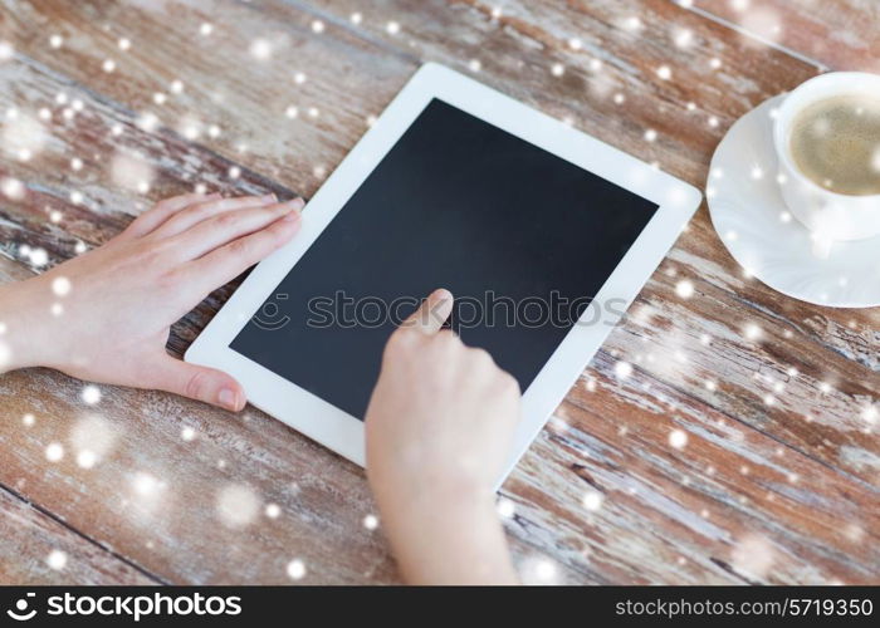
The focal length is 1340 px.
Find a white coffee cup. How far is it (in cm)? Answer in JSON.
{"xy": [808, 192], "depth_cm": 70.0}
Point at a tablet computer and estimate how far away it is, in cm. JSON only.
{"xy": [462, 238], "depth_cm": 75.2}
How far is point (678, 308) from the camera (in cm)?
74.1
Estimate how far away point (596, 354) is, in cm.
73.1
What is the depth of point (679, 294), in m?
0.743
